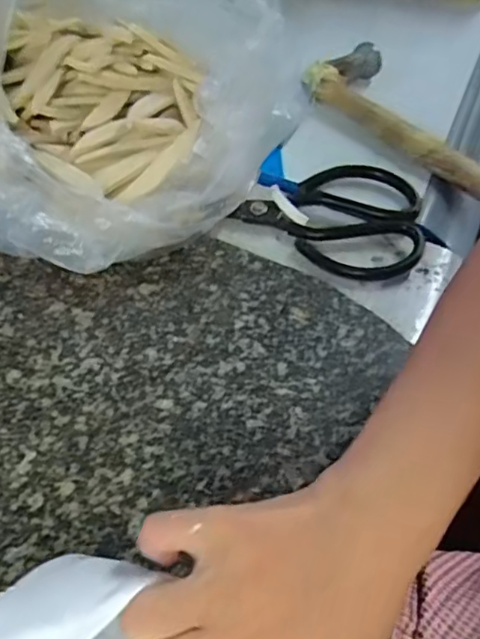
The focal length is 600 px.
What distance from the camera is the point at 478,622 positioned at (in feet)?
1.241

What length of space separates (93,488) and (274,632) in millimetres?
121

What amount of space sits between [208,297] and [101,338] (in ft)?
0.230

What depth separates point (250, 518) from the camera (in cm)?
23.0

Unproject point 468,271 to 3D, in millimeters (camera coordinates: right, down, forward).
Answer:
(107, -22, 283)

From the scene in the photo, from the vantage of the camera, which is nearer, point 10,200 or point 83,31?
point 10,200

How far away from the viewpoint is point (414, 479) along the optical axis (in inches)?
9.51

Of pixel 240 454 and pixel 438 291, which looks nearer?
pixel 240 454

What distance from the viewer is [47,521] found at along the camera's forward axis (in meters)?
0.285

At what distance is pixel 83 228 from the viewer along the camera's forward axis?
31.9cm

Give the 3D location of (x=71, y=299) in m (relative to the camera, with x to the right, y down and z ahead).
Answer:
(-0.102, -0.012, 0.362)

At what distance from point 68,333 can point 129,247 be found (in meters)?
0.062

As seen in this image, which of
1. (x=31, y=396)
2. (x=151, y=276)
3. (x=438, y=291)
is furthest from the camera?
(x=438, y=291)

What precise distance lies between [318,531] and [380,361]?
144 mm

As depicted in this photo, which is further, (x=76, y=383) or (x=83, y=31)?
(x=83, y=31)

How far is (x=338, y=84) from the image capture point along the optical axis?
499mm

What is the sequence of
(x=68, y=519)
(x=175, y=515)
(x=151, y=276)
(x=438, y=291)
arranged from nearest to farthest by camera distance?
(x=175, y=515), (x=68, y=519), (x=151, y=276), (x=438, y=291)

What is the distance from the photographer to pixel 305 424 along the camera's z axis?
0.325m

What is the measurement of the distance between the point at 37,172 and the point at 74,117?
0.105 meters

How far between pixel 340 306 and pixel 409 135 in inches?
7.08

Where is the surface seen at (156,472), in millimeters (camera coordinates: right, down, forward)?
(-42, 77, 302)

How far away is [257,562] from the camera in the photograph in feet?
0.730

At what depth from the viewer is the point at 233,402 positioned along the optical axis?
0.329m
